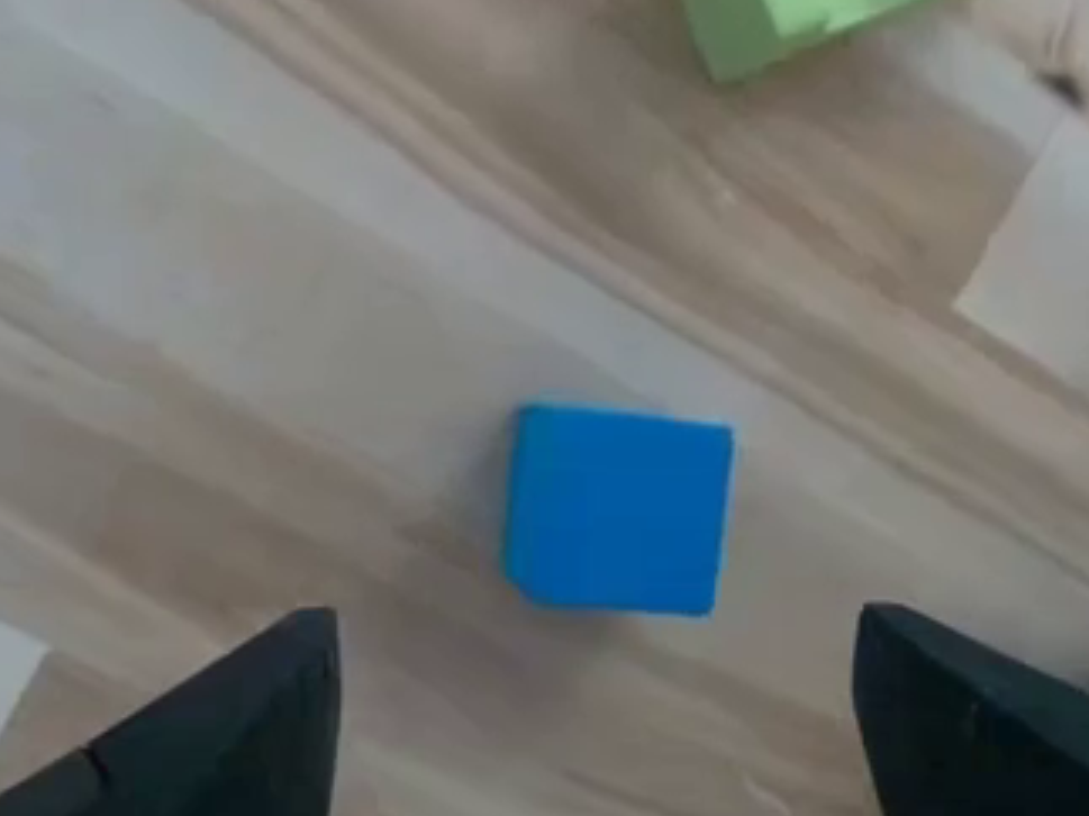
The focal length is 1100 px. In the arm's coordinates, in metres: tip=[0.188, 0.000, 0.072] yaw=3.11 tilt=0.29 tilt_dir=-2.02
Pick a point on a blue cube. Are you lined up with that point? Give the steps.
Blue cube: at (622, 514)
Where the gripper would land: (522, 549)
Error right in the picture: about 0.016 m
Error up in the picture: about 0.006 m
Picture right, in the arm's axes = (cos(yaw), sin(yaw)) = (cos(3.11), sin(3.11)) = (-1.000, 0.032)
Picture up, in the arm's axes = (-sin(yaw), cos(yaw)) = (-0.032, -1.000)
Move = error right * picture right + error up * picture up = 0.016 * (-1.000, 0.032) + 0.006 * (-0.032, -1.000) = (-0.016, -0.005) m
New position = tip + move = (0.188, 0.000) + (-0.016, -0.005) = (0.172, -0.005) m
Length of the move = sqrt((-0.016)^2 + (-0.005)^2) = 0.017 m
Lined up (within 0.02 m)? 0.017 < 0.02, so yes
